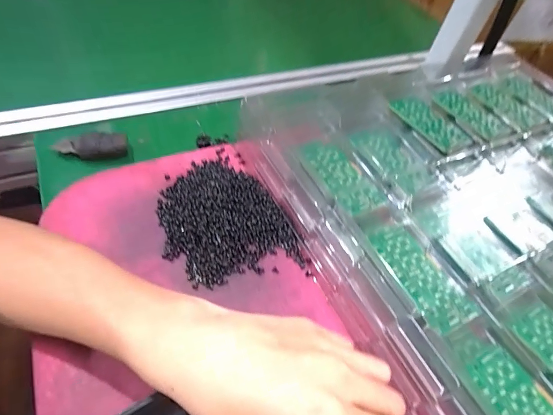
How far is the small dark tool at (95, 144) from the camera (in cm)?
38.4
